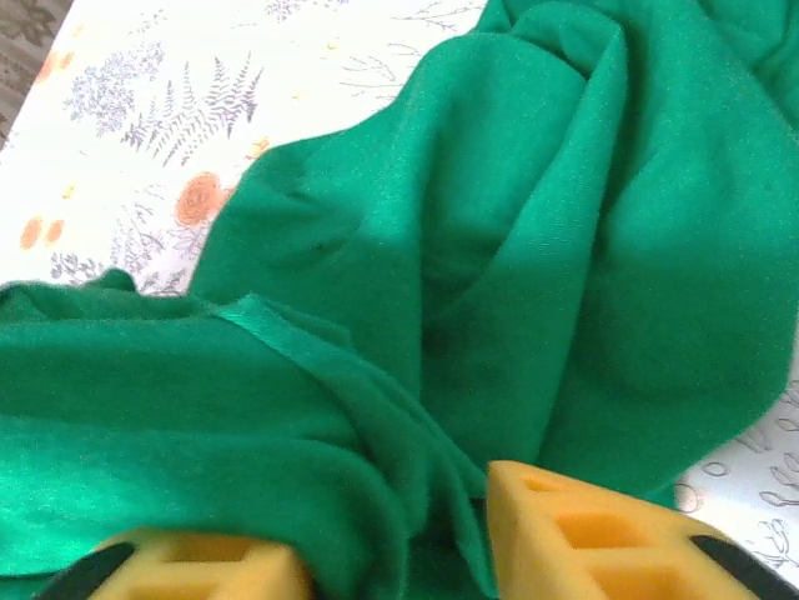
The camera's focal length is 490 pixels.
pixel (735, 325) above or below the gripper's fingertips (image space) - Above
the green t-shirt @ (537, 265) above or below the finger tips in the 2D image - Above
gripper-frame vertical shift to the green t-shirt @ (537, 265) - Up by 1.9 centimetres
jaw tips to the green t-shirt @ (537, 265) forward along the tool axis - 6.7 centimetres
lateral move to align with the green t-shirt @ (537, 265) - Right by 3.9 centimetres
